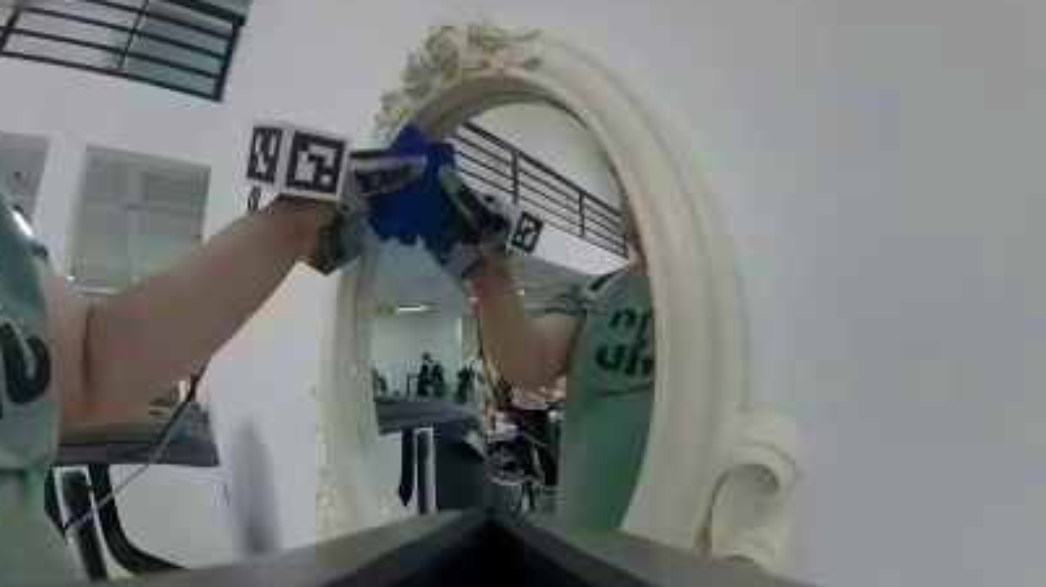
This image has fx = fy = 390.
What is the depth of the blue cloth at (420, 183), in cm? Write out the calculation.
Physical span ≈ 12.9 cm
Endpoints: (400, 240), (435, 142)
Span in the image = √((435 - 400)² + (240 - 142)²) = 104 px
Depth = focal length × physical span / span in the image = 390 × 12.9 / 104 = 48.4 cm
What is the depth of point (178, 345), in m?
0.300
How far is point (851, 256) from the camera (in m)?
0.183
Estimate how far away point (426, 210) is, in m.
0.475
